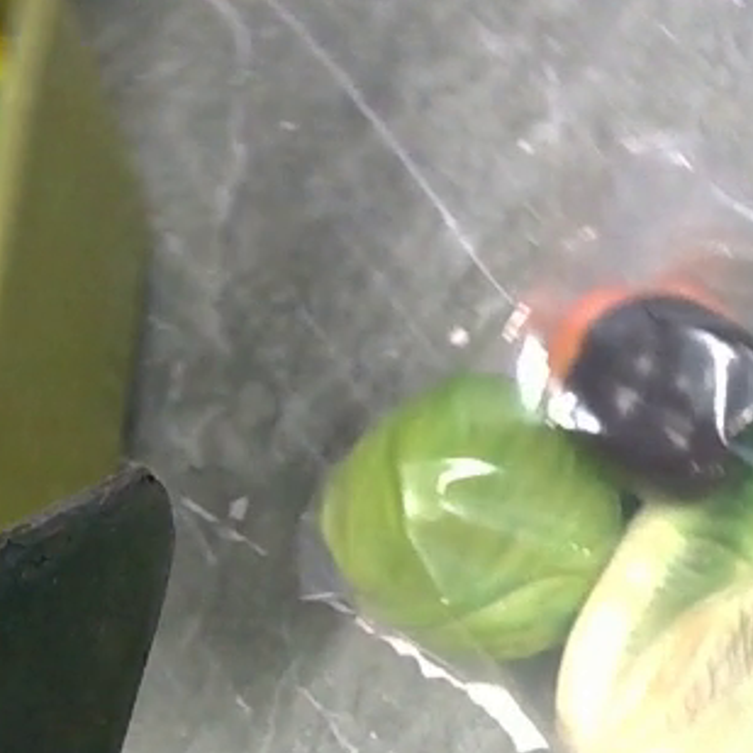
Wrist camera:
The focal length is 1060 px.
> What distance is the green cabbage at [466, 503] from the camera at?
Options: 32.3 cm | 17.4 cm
32.3 cm
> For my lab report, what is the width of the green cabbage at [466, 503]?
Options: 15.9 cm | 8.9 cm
8.9 cm
